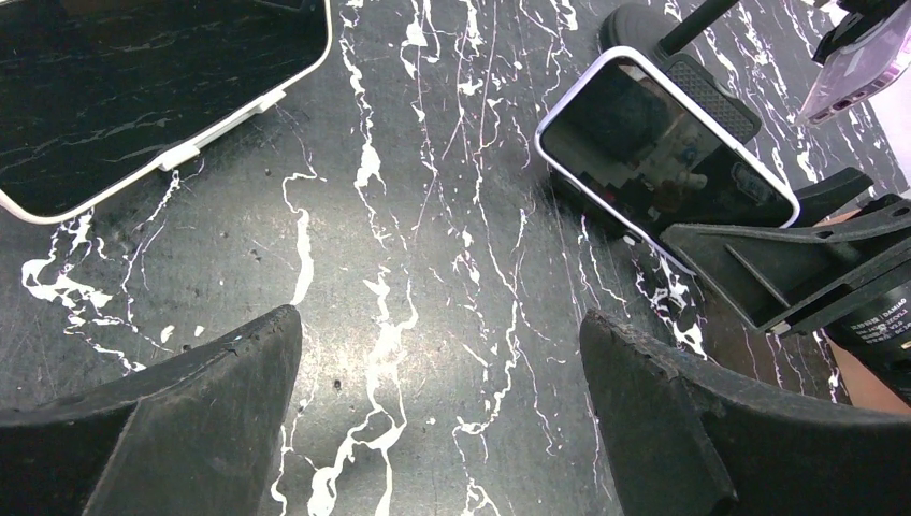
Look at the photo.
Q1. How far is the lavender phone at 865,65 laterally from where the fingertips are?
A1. Right: 27.0 centimetres.

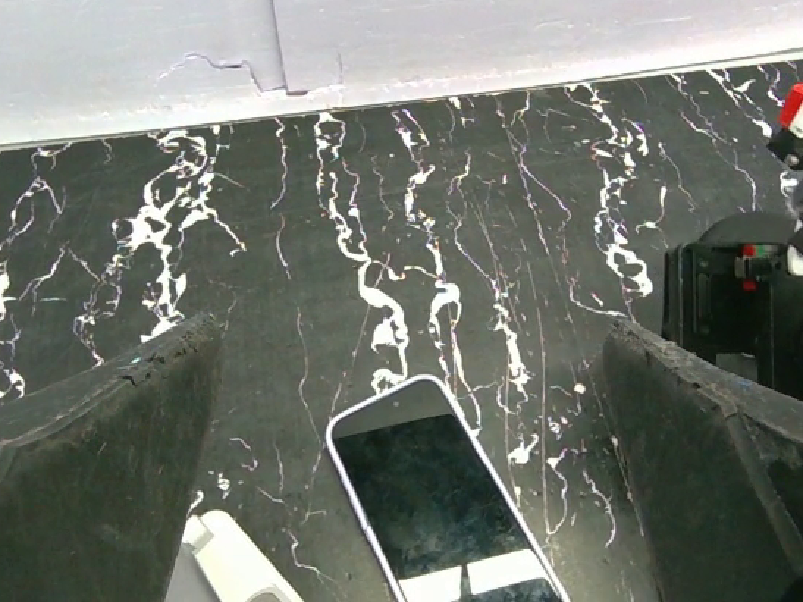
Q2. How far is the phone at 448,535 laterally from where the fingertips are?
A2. Right: 1.6 centimetres.

